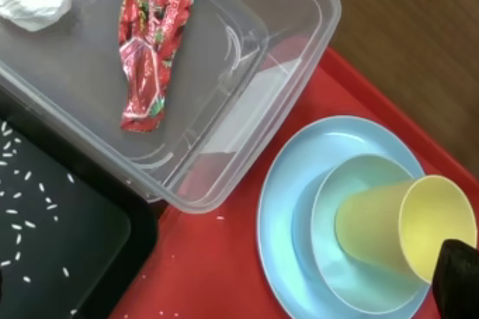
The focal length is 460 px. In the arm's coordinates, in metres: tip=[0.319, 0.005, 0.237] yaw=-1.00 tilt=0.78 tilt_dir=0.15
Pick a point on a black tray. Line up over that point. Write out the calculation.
Black tray: at (99, 241)
Going straight down, the gripper lands at: (82, 228)
Error right in the image ≈ 0.012 m
Error up in the image ≈ -0.009 m
Image right, in the arm's axes = (cos(yaw), sin(yaw)) = (cos(-1.00), sin(-1.00)) = (0.540, -0.841)
Image up, in the arm's axes = (-sin(yaw), cos(yaw)) = (0.841, 0.540)
Move = error right * image right + error up * image up = 0.012 * (0.540, -0.841) + (-0.009) * (0.841, 0.540) = (-0.001, -0.015) m
Target = tip + move = (0.319, 0.005) + (-0.001, -0.015) = (0.318, -0.010) m
Distance to move = sqrt((-0.001)^2 + (-0.015)^2) = 0.015 m
Lined up before the move (within 0.02 m)? 0.015 < 0.02, so yes
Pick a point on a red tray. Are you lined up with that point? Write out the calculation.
Red tray: at (198, 307)
Going straight down, the gripper lands at: (82, 228)
Error right in the image ≈ 0.088 m
Error up in the image ≈ -0.056 m
Image right, in the arm's axes = (cos(yaw), sin(yaw)) = (cos(-1.00), sin(-1.00)) = (0.540, -0.841)
Image up, in the arm's axes = (-sin(yaw), cos(yaw)) = (0.841, 0.540)
Move = error right * image right + error up * image up = 0.088 * (0.540, -0.841) + (-0.056) * (0.841, 0.540) = (0.000, -0.104) m
Target = tip + move = (0.319, 0.005) + (0.000, -0.104) = (0.319, -0.099) m
Distance to move = sqrt(0.000^2 + (-0.104)^2) = 0.104 m
Lined up (within 0.02 m)? 0.104 >= 0.02, so no
